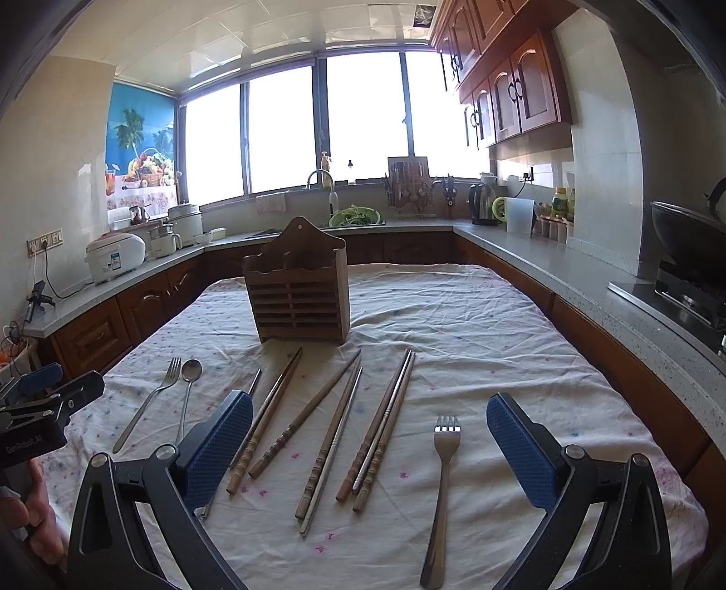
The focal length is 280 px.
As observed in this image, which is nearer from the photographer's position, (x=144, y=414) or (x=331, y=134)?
(x=144, y=414)

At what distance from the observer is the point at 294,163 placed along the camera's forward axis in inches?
75.29

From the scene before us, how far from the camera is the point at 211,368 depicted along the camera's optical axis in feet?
1.16

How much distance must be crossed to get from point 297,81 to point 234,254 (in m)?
1.56

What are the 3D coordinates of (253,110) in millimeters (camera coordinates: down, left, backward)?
(-1672, 956, -1729)

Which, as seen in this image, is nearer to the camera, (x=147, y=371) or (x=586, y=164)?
(x=147, y=371)

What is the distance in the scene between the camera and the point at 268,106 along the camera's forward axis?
1.72m

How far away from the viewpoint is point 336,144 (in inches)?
72.12

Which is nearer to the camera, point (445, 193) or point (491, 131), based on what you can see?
point (491, 131)

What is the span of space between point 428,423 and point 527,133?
1.22 m

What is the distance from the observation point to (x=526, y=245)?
2.653 ft

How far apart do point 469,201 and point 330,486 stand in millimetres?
1437

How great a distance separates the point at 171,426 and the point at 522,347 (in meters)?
0.47

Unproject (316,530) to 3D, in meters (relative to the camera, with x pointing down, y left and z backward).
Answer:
(0.157, 0.038, -0.153)

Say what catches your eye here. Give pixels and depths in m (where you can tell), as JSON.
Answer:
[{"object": "wooden slatted utensil holder", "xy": [300, 295], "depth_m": 0.390}, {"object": "wok", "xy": [690, 236]}]

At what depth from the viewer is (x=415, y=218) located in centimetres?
162.5

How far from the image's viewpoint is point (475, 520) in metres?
0.15

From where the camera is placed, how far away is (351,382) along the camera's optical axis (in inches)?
12.67
